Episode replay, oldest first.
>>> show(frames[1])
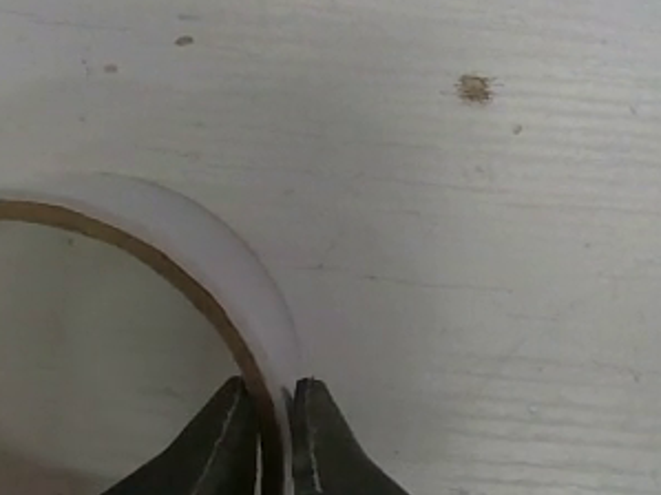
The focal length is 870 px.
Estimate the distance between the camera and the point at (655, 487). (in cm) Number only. 17.5
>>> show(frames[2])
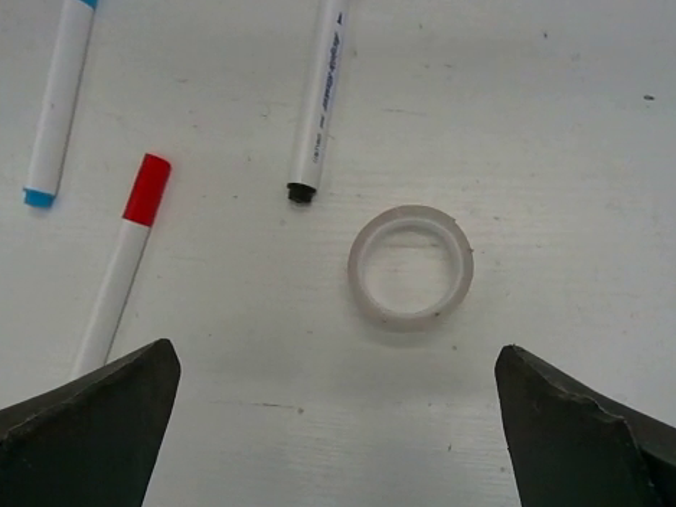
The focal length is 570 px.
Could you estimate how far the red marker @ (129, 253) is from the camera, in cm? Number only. 25.1
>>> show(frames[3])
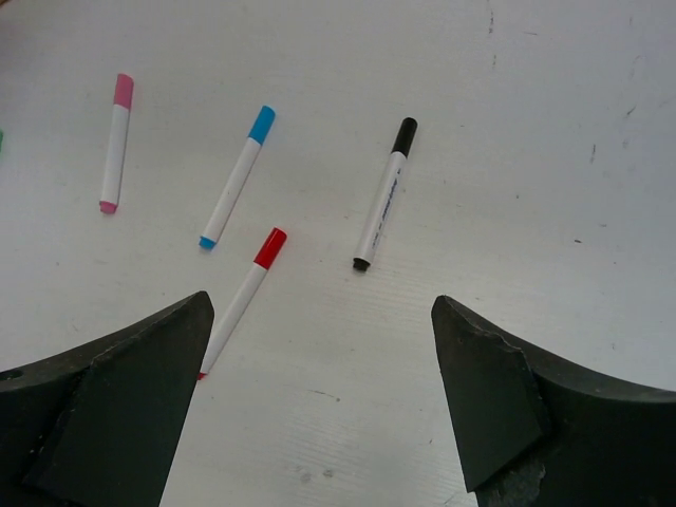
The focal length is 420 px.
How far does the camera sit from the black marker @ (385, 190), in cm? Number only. 30.3
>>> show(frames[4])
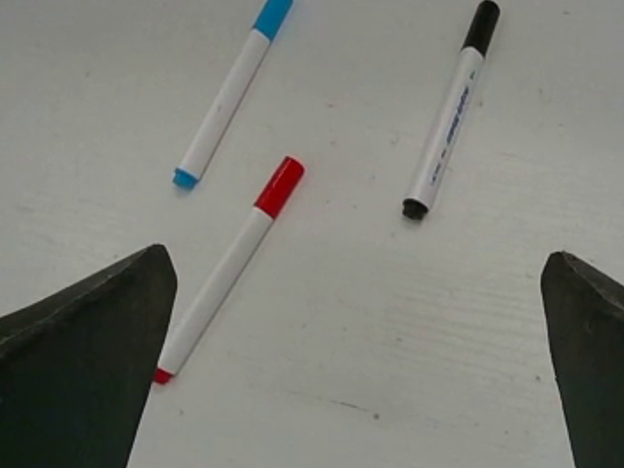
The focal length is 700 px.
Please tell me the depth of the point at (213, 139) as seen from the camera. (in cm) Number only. 36.3
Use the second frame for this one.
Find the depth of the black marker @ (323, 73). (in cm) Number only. 24.5
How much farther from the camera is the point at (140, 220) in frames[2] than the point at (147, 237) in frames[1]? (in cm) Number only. 11.9
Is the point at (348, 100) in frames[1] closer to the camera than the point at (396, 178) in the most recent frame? Yes
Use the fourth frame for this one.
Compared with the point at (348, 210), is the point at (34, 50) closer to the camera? No
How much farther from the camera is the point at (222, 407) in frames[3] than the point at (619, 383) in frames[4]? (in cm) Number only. 19.0
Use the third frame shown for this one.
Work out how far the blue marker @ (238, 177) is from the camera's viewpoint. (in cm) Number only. 31.9
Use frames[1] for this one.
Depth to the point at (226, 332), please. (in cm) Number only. 13.0
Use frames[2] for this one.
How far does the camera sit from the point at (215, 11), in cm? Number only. 26.0
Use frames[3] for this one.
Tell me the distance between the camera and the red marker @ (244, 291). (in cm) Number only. 30.3
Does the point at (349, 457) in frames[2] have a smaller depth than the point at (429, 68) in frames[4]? Yes
